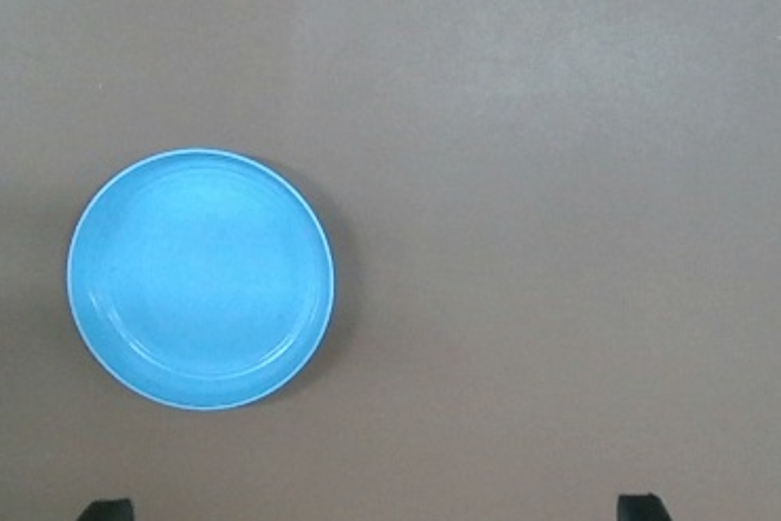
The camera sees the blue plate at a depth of 621 millimeters.
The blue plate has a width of 196 millimeters.
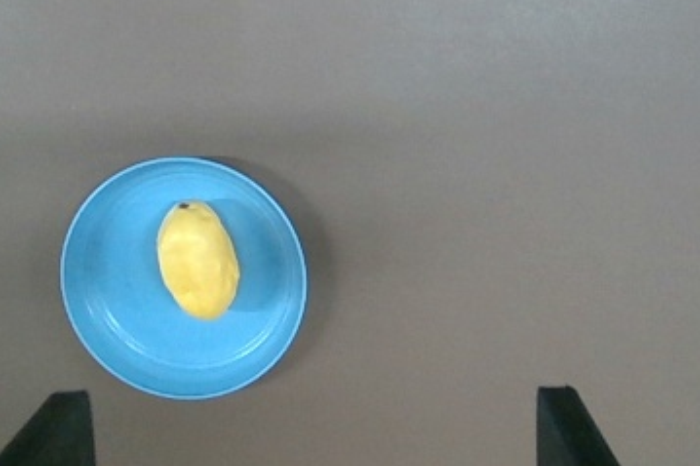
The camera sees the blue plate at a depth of 620 millimeters.
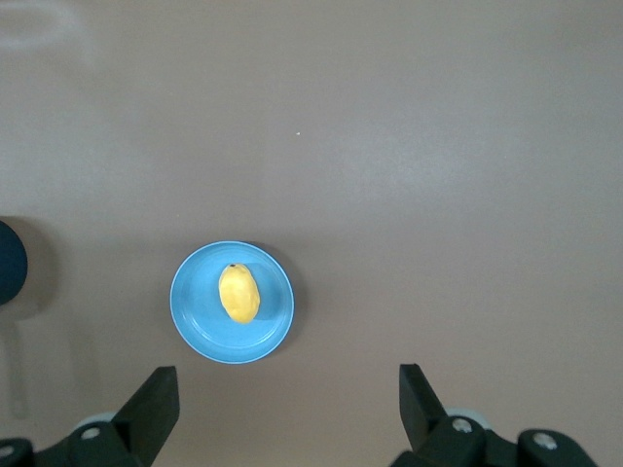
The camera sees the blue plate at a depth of 613 millimeters.
